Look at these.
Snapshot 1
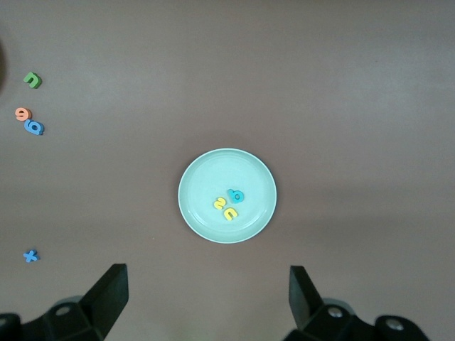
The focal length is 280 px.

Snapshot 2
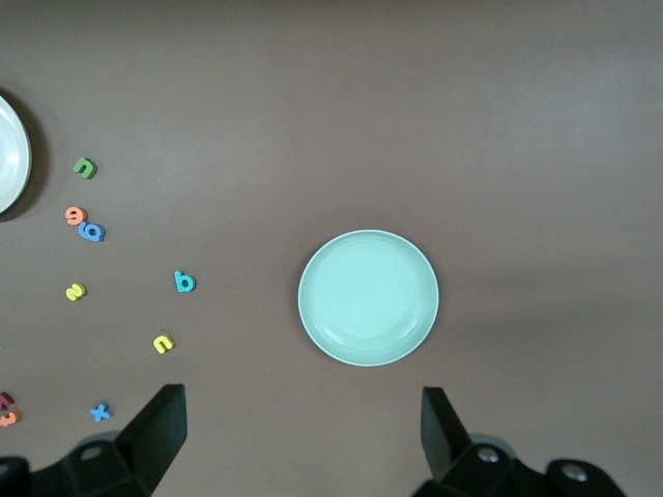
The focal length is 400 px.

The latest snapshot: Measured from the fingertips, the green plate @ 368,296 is 42.7 cm away.
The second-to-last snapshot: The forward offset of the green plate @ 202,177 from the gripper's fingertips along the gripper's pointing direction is 40.6 cm.
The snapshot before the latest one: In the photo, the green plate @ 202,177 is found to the left of the gripper.
